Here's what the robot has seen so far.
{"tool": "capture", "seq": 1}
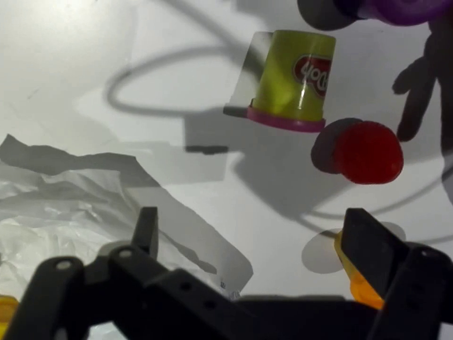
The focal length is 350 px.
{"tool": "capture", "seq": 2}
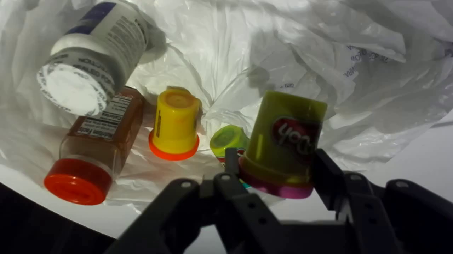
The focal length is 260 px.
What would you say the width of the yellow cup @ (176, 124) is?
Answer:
About 3.9 cm, judging by the image.
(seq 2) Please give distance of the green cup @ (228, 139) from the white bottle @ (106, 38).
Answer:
14.1 cm or so.
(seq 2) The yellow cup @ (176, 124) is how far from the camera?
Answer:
About 23.3 cm from the camera.
